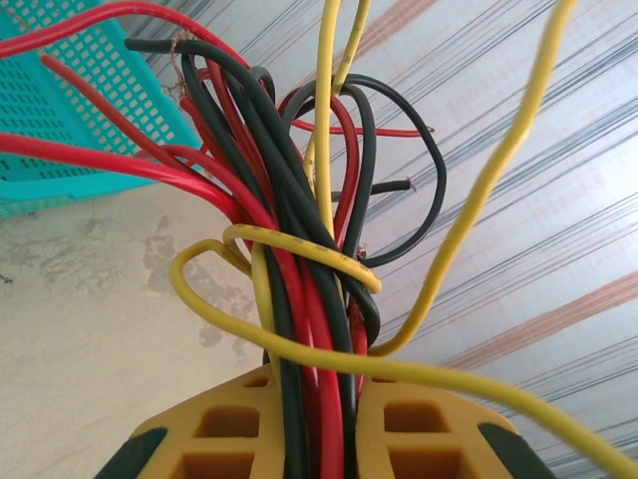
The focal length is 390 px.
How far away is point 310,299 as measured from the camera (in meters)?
0.071

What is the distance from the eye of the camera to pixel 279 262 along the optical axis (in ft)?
0.239

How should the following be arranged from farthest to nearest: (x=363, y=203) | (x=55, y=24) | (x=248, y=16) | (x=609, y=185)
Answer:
(x=248, y=16) > (x=609, y=185) > (x=55, y=24) > (x=363, y=203)

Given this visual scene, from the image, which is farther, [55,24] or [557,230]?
[557,230]

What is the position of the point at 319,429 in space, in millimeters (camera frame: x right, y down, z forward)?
(1, 32, 64)

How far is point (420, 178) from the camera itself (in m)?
0.617

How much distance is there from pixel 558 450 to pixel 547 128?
0.526m

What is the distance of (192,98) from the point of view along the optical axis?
0.083m

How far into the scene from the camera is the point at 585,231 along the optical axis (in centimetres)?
57.0

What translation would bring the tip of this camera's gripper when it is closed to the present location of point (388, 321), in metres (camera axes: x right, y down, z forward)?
(0.127, 0.113, 0.584)

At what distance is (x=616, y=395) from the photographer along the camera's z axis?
605 mm

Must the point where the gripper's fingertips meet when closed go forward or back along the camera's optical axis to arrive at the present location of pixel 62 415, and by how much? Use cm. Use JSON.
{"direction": "forward", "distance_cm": 18.6}

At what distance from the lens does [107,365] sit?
1.075 ft

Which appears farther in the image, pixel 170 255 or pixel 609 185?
pixel 609 185

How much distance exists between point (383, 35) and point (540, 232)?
1.259 feet

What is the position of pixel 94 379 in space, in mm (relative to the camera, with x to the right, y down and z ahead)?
(-179, 116, 312)

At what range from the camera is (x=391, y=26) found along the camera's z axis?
0.585m

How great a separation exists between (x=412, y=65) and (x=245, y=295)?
424 millimetres

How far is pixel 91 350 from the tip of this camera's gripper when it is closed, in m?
0.303

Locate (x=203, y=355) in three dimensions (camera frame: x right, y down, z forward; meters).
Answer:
(-0.122, 0.130, 0.424)

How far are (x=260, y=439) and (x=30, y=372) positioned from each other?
0.988ft

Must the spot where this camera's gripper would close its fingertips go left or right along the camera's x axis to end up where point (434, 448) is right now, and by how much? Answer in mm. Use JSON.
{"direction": "right", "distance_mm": 17}

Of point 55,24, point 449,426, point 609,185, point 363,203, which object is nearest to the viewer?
point 449,426

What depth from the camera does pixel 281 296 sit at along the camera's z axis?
0.072 metres

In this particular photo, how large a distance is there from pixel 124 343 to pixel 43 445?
10.1 cm

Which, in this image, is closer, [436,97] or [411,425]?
[411,425]

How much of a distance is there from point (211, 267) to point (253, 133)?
0.460 meters
